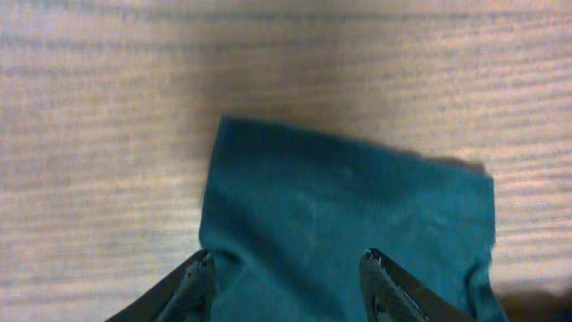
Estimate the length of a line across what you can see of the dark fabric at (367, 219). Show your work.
Physical size: about 14.1 cm
Edges: (202, 219), (493, 219)
Apparent size = 493 - 202 = 291 px
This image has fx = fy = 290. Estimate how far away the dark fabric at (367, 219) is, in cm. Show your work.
Distance = focal length * physical size / apparent size = 290 * 14.1 / 291 = 14.1 cm
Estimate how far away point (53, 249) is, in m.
0.14
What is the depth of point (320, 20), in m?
0.13
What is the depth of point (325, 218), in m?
0.14
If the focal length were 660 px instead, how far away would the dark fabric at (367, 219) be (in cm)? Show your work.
Distance = focal length * physical size / apparent size = 660 * 14.1 / 291 = 32.0 cm
